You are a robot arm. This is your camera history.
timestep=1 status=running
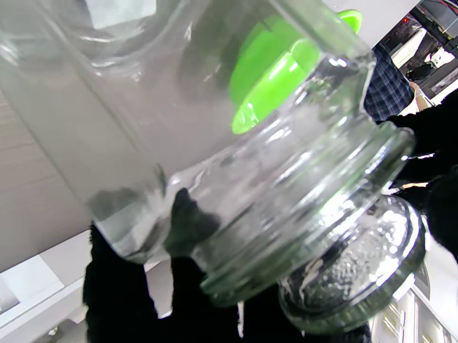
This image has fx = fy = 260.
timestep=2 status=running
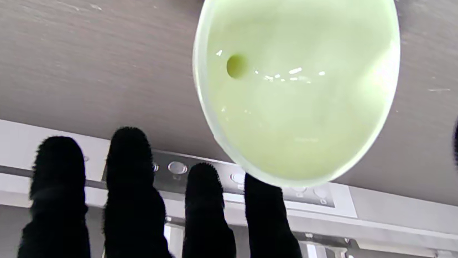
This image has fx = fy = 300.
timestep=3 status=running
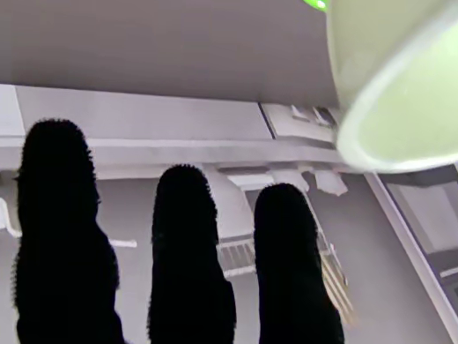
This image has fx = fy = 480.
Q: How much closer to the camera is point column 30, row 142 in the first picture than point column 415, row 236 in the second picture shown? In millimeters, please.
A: 356 mm.
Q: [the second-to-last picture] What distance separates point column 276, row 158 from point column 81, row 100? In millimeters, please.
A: 237 mm.
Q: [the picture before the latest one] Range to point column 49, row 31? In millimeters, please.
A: 205 mm.
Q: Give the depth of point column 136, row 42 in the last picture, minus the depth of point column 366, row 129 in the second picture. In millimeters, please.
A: 256 mm.
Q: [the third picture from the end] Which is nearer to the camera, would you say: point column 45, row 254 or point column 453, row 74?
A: Point column 45, row 254.
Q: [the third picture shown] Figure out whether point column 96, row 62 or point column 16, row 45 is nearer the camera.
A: Point column 16, row 45.
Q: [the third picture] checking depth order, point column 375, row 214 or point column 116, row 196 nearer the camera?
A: Point column 116, row 196.
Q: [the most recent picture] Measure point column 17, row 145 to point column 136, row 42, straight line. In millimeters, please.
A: 140 mm.
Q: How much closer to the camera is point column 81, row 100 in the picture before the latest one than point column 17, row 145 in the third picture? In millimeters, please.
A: 99 mm.
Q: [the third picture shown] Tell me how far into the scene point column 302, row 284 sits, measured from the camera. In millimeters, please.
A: 118 mm.
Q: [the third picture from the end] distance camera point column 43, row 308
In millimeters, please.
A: 321 mm.
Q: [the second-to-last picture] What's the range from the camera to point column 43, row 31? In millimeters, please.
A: 204 mm.
